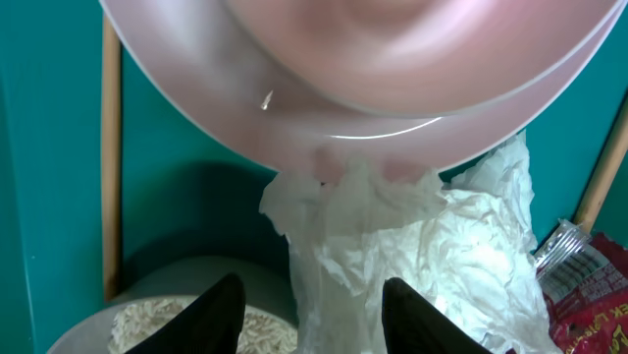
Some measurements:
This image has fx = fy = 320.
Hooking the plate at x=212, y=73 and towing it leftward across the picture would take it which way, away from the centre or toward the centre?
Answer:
away from the centre
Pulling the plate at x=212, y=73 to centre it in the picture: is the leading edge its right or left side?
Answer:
right
